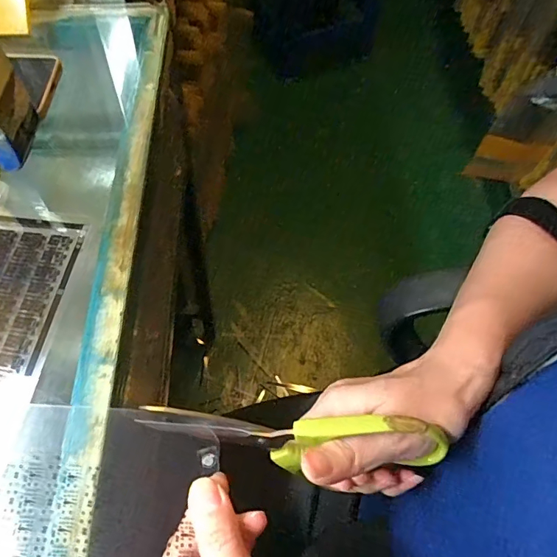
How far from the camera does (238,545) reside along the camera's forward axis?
0.641 ft

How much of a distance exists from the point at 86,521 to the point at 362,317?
3.381 feet

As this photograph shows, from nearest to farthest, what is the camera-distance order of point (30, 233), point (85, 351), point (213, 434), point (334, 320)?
point (213, 434) < point (85, 351) < point (30, 233) < point (334, 320)

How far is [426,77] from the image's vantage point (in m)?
1.454

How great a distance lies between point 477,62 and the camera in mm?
1403

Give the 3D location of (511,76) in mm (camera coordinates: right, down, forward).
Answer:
(581, -507, 1260)

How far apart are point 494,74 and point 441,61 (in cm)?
17.6

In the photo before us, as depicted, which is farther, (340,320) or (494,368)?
(340,320)

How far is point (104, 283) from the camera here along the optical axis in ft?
0.936

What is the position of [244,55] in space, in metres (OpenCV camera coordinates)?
(-0.095, -0.547, 1.149)

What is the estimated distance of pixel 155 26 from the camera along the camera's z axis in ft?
1.446

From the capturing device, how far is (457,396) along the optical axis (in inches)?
10.08

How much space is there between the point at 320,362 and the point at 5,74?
925 millimetres

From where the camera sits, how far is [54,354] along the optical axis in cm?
25.5

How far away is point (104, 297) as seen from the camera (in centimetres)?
28.0

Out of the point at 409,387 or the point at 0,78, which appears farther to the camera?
the point at 0,78

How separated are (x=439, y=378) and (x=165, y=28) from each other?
0.404 m

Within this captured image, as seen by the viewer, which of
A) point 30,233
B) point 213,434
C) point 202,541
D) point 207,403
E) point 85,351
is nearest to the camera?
point 202,541

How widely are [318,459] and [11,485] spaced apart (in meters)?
0.158

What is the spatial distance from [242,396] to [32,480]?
0.851 metres

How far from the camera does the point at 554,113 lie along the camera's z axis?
981mm

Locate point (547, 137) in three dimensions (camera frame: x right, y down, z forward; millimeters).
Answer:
(548, -286, 1027)

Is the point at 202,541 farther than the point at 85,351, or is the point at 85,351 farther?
the point at 85,351
